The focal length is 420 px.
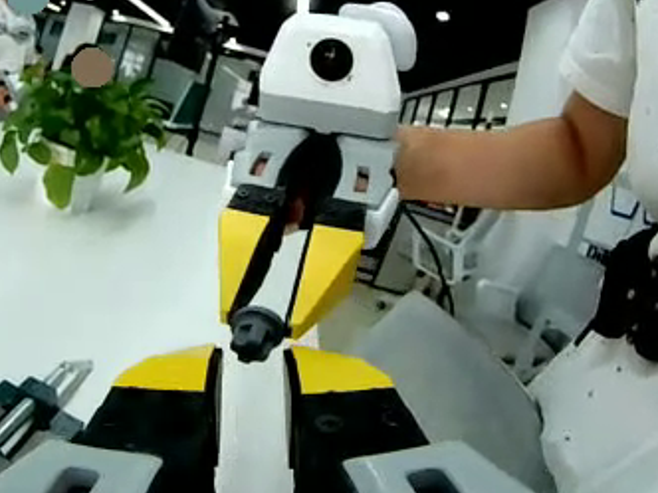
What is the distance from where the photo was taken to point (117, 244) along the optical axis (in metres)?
0.666

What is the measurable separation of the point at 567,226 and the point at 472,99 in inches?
140.29

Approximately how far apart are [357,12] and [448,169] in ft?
0.482

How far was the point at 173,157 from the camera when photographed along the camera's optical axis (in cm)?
168.1

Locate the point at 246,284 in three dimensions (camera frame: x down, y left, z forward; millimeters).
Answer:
(14, 29, 147)

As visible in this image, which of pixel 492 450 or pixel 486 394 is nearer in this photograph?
pixel 492 450

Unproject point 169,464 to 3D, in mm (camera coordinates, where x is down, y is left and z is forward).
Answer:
(40, 26, 64)

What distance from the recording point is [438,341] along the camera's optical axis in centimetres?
42.9

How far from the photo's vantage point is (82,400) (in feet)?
1.051

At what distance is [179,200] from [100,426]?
3.532 ft

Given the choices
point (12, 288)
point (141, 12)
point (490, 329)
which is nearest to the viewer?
point (12, 288)

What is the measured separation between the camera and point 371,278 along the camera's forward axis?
10.648ft

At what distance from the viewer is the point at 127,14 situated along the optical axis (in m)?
4.459

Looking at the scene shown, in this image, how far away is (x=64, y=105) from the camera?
61.5cm

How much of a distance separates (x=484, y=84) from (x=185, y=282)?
5.250 m

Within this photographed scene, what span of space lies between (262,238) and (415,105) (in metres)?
7.092

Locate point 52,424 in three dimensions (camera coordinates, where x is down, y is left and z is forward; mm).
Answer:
(151, 200, 253)

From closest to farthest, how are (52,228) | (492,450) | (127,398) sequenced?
(127,398) < (492,450) < (52,228)

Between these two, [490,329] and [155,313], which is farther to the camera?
[490,329]

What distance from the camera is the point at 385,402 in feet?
0.298

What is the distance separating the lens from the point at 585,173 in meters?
0.344

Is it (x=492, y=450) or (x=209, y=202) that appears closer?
(x=492, y=450)

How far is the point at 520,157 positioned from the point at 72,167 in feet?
2.283
